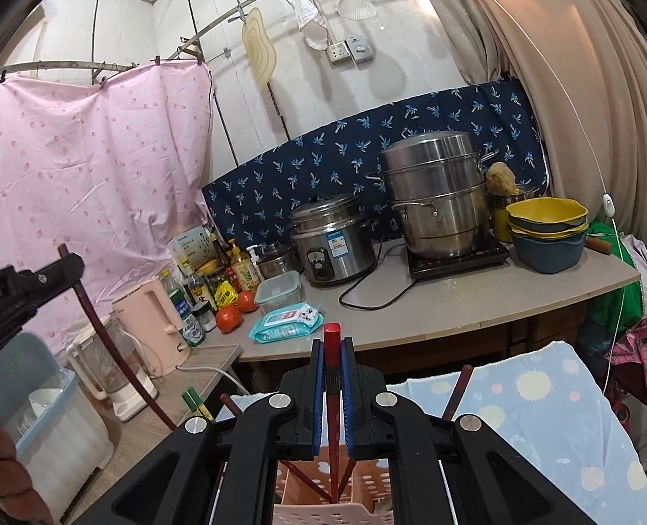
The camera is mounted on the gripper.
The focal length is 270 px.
What is the distance between the camera and point <297, 401>?
=> around 76 mm
In this picture, how far from the camera is point <244, 229>?
=> around 1229 mm
How much distance separates the camera from point <265, 459>?
=> around 48 mm
Looking at this photo, is point <372, 161> farther from the camera than point <202, 197>? Answer yes or no.
=> no
